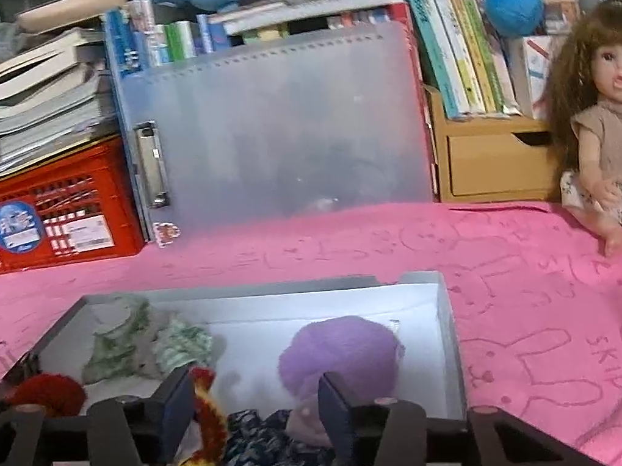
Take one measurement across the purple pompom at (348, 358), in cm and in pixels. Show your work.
Physical span ≈ 7.0 cm
Opposite edges: (279, 358), (399, 359)
Span in the image = √((399 − 279)² + (359 − 358)²) = 120 px
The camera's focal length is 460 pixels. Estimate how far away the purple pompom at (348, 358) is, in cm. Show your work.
Depth = focal length × physical span / span in the image = 460 × 7.0 / 120 = 26.8 cm
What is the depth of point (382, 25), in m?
0.42
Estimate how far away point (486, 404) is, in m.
0.23
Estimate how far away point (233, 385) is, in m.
0.29
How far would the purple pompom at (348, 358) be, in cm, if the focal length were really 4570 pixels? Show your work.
Depth = focal length × physical span / span in the image = 4570 × 7.0 / 120 = 266.6 cm
